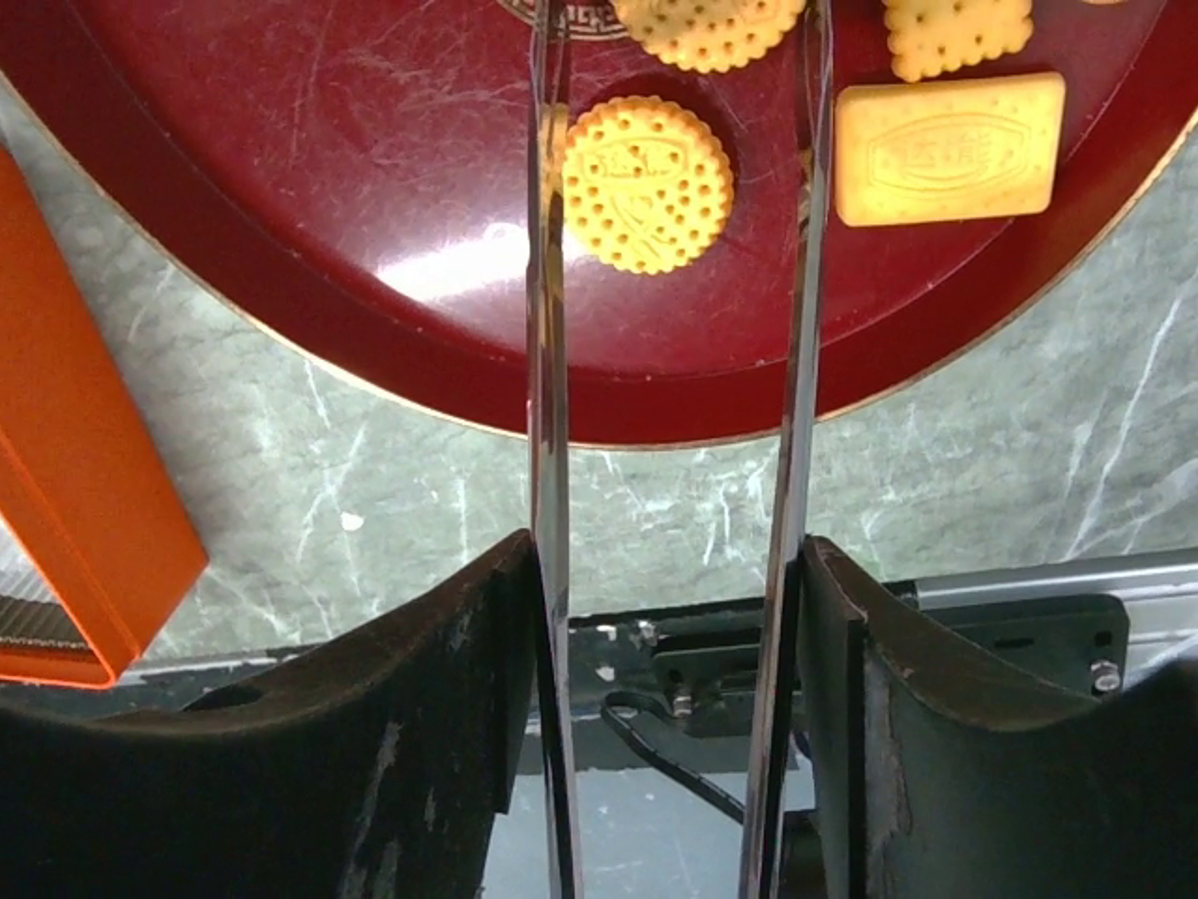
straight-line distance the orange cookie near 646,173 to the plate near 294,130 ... 10.2 cm
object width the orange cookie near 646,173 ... 4.6 cm
